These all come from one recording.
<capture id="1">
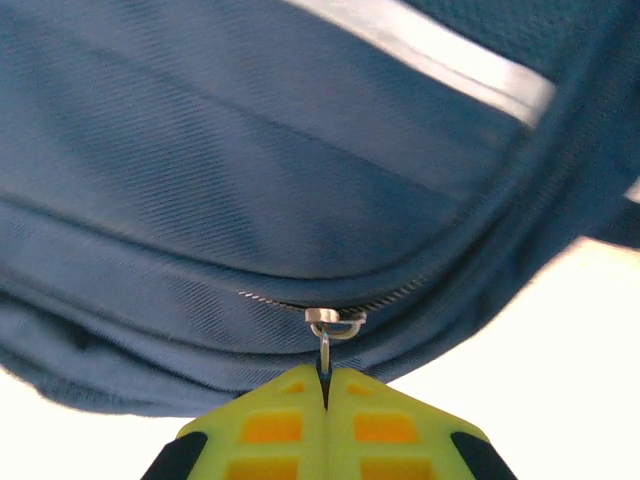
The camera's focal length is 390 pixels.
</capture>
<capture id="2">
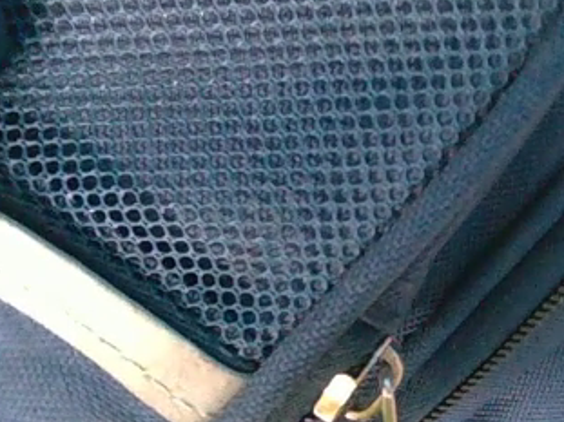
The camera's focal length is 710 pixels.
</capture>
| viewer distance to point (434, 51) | 9.3 centimeters |
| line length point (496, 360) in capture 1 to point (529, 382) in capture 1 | 1.9 centimeters |
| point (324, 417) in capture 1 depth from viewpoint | 6.8 centimeters |
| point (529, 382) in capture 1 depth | 19.2 centimeters |
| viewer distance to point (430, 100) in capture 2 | 9.5 centimeters |
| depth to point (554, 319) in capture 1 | 19.0 centimeters |
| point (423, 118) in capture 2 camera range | 9.5 centimeters |
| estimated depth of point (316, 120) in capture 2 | 9.9 centimeters |
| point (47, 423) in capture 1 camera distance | 22.1 centimeters |
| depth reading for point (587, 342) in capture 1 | 18.9 centimeters |
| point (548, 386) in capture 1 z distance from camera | 19.1 centimeters |
